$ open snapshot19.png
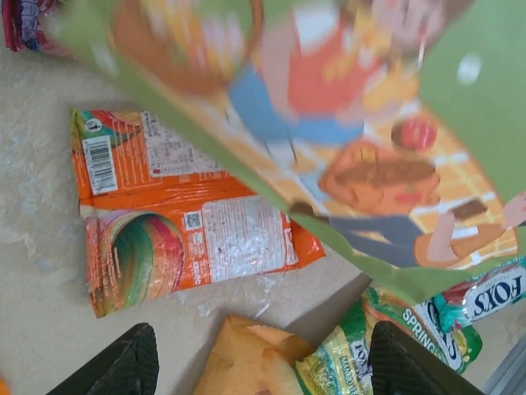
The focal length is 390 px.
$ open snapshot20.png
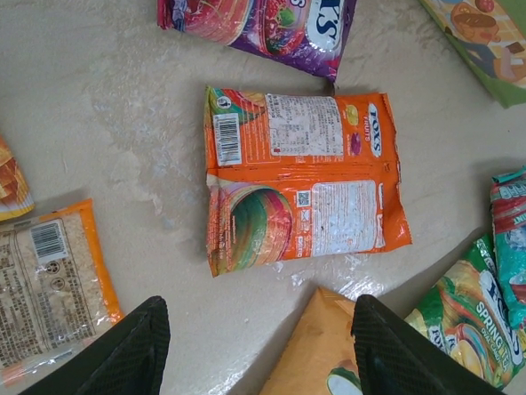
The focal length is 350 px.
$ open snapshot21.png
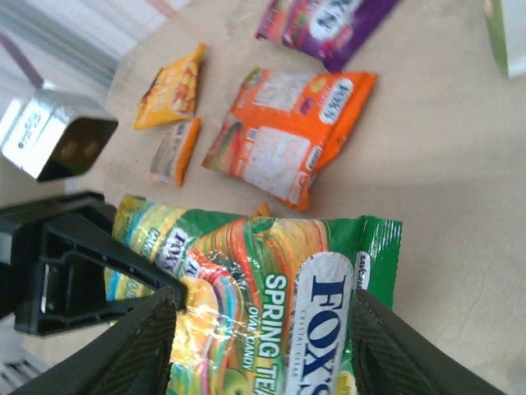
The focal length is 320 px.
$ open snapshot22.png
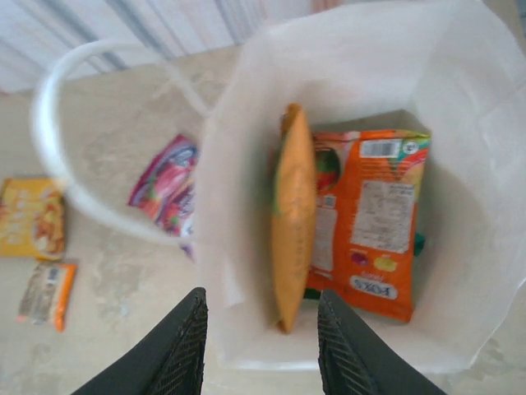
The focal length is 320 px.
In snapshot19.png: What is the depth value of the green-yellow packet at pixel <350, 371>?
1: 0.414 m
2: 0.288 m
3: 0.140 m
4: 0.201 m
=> 2
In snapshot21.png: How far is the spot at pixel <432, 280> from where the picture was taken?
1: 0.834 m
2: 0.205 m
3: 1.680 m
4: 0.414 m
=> 2
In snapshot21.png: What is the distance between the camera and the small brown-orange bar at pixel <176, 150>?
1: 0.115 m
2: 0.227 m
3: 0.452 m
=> 3
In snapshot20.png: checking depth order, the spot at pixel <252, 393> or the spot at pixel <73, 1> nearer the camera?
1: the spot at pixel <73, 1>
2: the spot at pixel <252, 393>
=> 1
